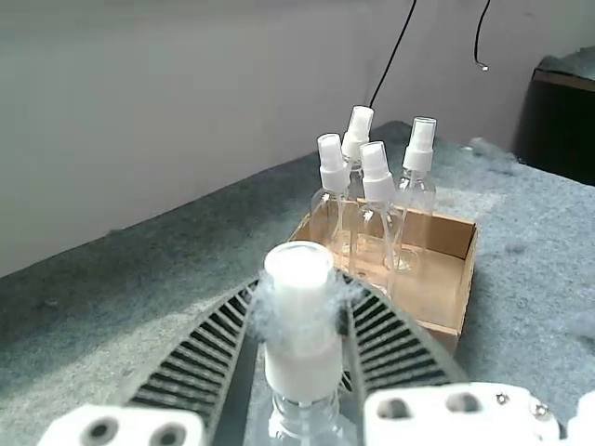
Which is nearer to the camera, would you say: the point at (193, 343) or the point at (138, 37)?
[1] the point at (193, 343)
[2] the point at (138, 37)
[1]
how far away is the point at (572, 25) from the point at (417, 305)
[1] 113.4cm
[2] 202.8cm
[1]
Is the point at (572, 25) set back farther from the camera than the point at (27, 415)?
[1] Yes
[2] No
[1]
